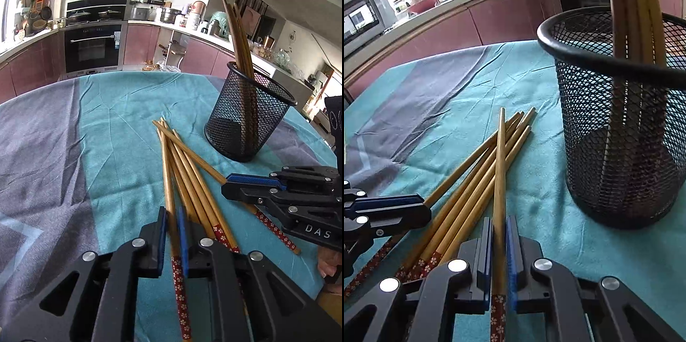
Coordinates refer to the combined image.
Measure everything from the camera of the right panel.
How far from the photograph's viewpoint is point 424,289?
0.063 meters

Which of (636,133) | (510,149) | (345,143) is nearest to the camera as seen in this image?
(636,133)

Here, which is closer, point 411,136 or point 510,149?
point 510,149

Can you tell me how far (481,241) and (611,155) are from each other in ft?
0.223

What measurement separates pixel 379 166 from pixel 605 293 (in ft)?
0.741

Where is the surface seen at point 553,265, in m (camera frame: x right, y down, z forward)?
(0.016, 0.037, 0.080)

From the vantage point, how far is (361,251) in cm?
9.3

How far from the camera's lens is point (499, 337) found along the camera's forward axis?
3.27 inches

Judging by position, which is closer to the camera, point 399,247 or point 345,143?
point 399,247

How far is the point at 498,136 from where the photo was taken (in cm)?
16.7

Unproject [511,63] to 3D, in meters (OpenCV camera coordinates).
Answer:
(-0.002, -0.137, 0.257)

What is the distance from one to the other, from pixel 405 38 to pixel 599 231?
32.81 inches

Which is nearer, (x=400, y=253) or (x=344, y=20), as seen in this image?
(x=400, y=253)

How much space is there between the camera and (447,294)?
0.205 feet

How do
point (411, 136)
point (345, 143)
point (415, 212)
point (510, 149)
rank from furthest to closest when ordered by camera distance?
1. point (345, 143)
2. point (411, 136)
3. point (510, 149)
4. point (415, 212)

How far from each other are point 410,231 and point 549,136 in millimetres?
128

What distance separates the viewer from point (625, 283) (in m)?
0.093

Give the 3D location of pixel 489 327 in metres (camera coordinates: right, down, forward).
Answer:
(-0.012, 0.083, 0.094)

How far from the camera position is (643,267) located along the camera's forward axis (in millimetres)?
95

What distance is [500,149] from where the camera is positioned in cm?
15.7

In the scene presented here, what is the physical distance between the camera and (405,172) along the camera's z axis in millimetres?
183

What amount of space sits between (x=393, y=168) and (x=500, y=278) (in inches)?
6.09
